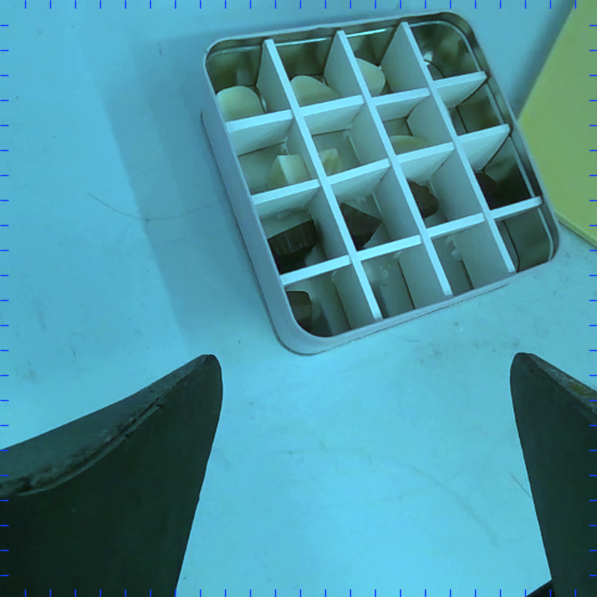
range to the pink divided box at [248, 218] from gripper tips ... 18 centimetres.
